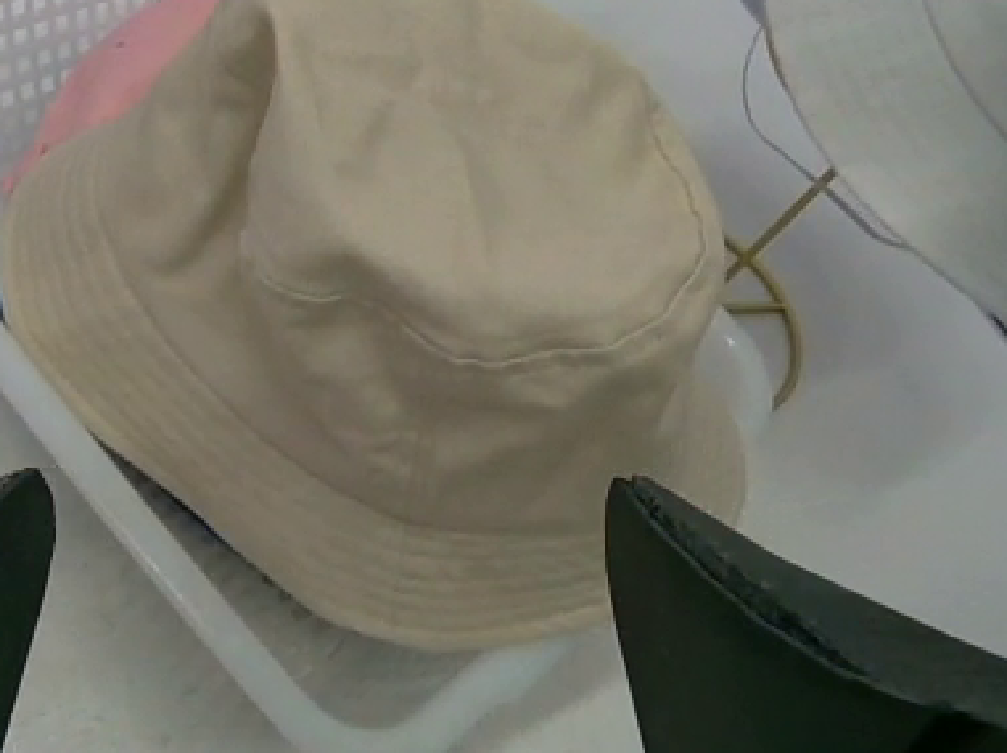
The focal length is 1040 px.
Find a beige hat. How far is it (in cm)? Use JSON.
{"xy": [376, 284], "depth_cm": 25.3}
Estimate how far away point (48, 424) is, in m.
0.327
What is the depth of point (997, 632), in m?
0.542
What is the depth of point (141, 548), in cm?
31.5
